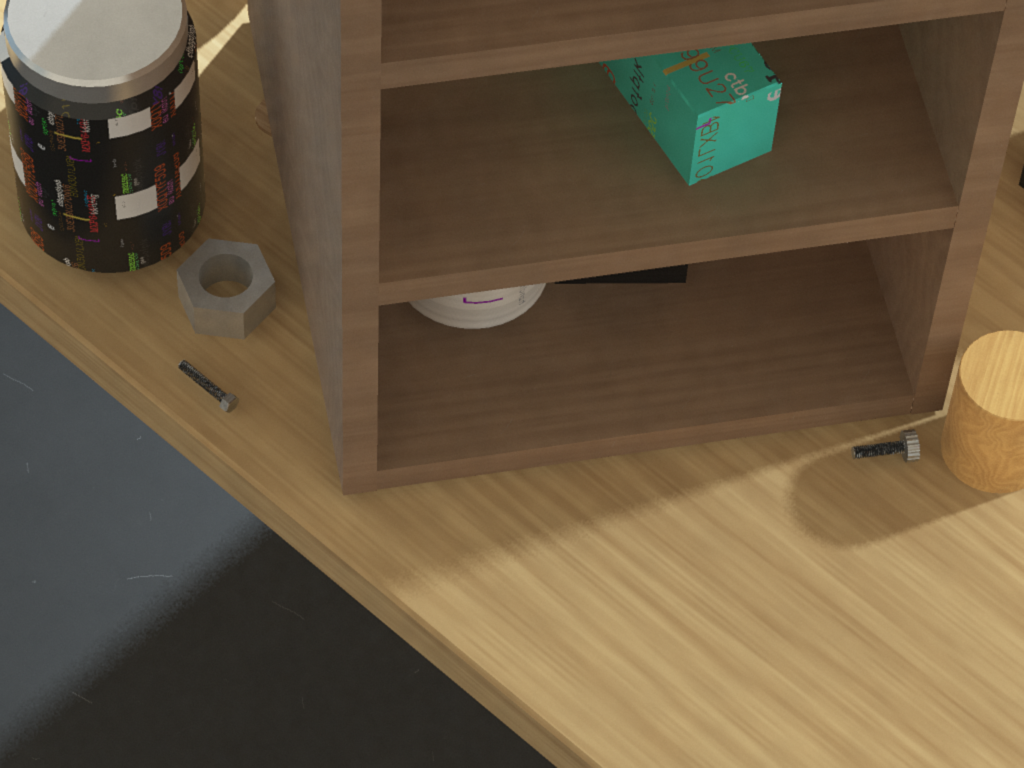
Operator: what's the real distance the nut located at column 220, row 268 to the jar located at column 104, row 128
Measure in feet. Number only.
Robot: 0.4
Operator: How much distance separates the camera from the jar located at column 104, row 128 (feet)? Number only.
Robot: 4.9
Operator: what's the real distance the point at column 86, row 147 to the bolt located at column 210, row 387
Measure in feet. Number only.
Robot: 0.4
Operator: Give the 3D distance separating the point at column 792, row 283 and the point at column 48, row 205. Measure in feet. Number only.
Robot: 1.1
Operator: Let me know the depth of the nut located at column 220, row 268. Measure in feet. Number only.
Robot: 5.2
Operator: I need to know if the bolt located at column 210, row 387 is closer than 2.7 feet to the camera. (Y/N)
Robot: N.
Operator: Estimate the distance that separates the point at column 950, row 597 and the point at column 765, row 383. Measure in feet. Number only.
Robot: 0.4
